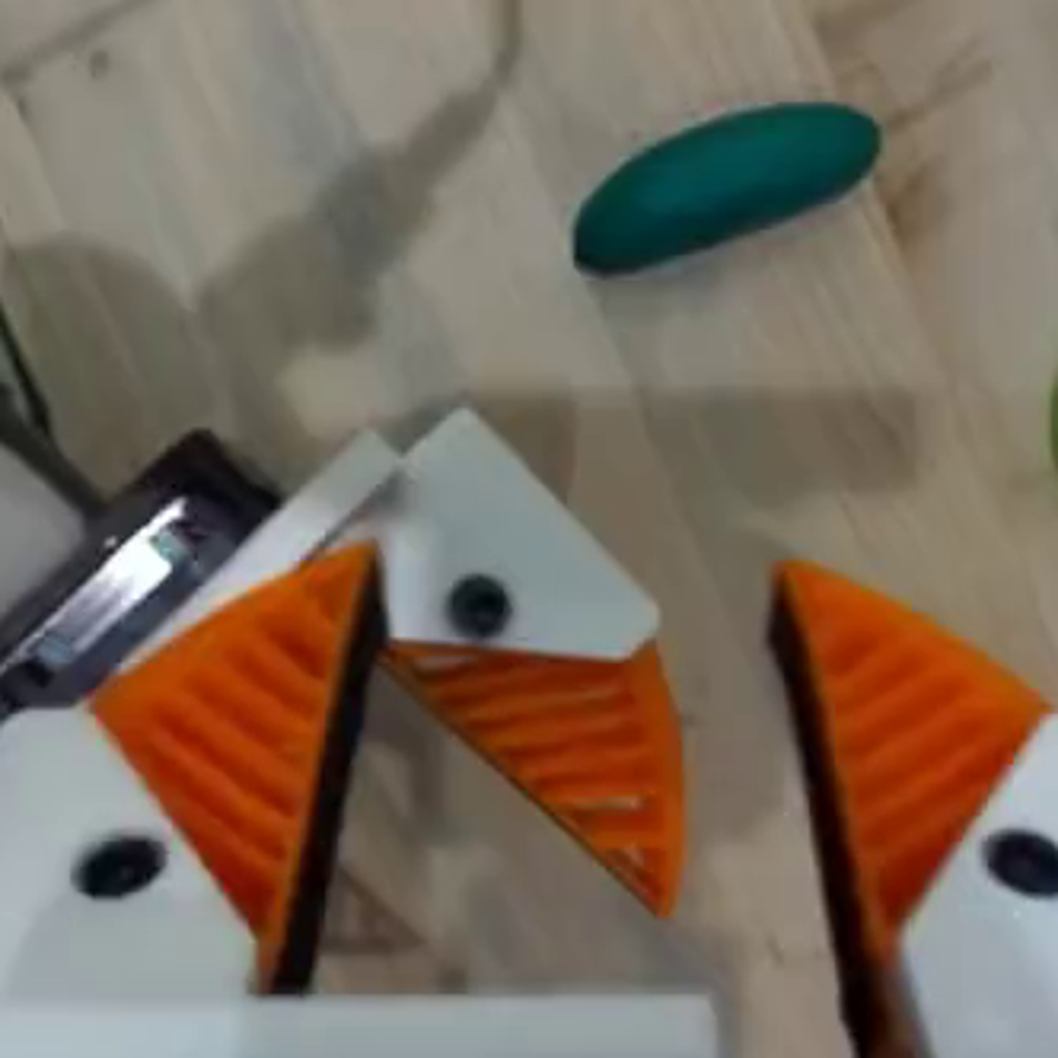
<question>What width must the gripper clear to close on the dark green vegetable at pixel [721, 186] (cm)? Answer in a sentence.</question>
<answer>The width across the dark green vegetable at pixel [721, 186] works out to 3.4 cm.</answer>
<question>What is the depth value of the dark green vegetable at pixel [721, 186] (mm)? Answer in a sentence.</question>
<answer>Measured from the camera, the dark green vegetable at pixel [721, 186] is 323 mm away.</answer>
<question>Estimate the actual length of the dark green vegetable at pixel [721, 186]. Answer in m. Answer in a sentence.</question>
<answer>Tip to tip, the dark green vegetable at pixel [721, 186] measures about 0.091 m.</answer>
